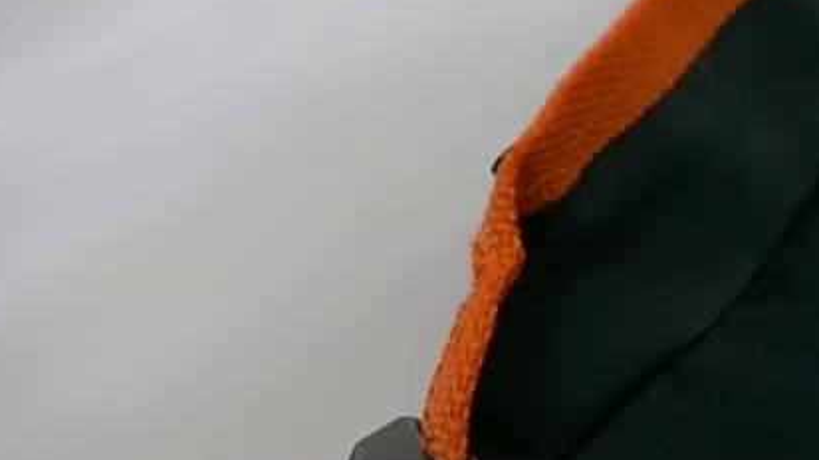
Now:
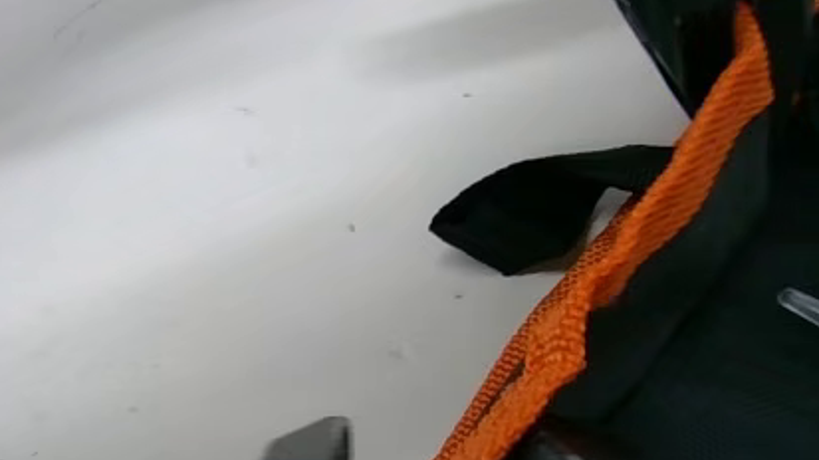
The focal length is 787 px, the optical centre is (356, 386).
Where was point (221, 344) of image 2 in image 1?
out of view
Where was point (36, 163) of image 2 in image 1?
out of view
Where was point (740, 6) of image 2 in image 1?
moved
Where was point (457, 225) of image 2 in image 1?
moved
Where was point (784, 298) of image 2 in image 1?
moved
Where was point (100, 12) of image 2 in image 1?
out of view
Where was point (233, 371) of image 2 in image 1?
out of view
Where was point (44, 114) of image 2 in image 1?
out of view
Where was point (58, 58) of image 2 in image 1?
out of view
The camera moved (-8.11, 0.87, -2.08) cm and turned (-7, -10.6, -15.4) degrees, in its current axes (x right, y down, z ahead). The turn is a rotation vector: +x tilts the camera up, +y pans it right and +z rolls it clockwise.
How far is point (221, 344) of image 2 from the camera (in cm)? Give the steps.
Same point in image 1: out of view, so can't triangulate
Depth by eye: about 16.0 cm
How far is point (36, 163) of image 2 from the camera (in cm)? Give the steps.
Same point in image 1: out of view, so can't triangulate
Depth by eye: about 19.6 cm
